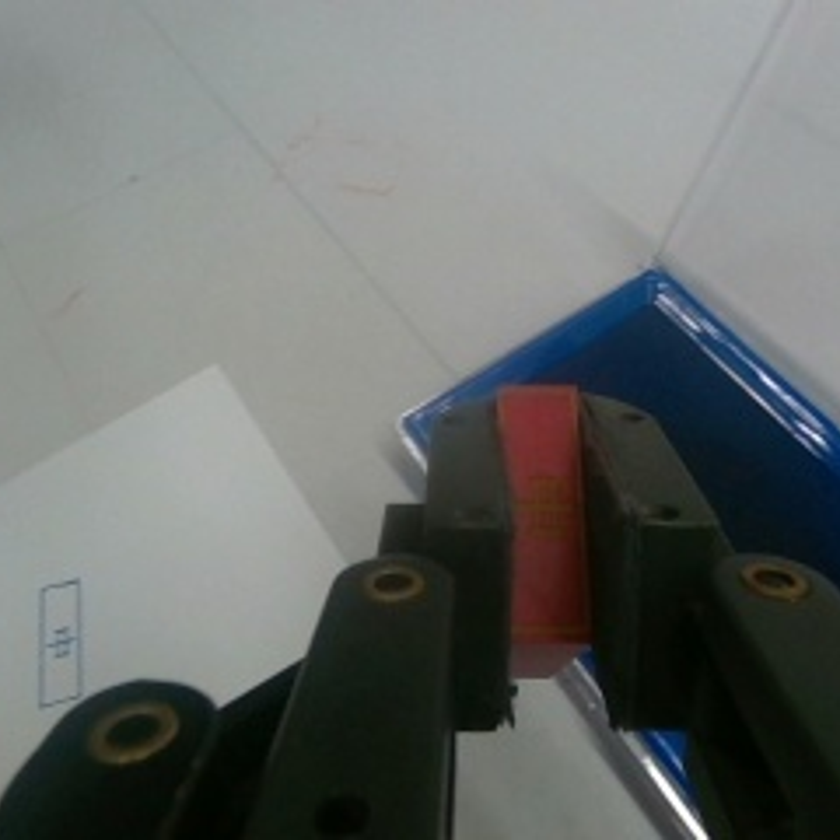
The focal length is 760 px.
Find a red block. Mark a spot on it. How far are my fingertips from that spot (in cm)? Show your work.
Where the fingertips would meet: pixel (527, 463), depth ≈ 11.2 cm
Red block: pixel (537, 435), depth ≈ 10.4 cm
Forward = object depth - fingertip depth = 10.4 - 11.2 = -0.8 cm
Right of the fingertips ≈ 0.1 cm
Down from the fingertips ≈ -0.4 cm
Straight-line distance = √(forward² + right² + down²) = √((-0.8)² + 0.1² + (-0.4)²) = 0.9 cm
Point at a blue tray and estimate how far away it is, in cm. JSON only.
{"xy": [810, 505], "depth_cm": 17.1}
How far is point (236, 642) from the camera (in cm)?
18.0
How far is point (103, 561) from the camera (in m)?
0.19
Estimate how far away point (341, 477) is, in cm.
20.0
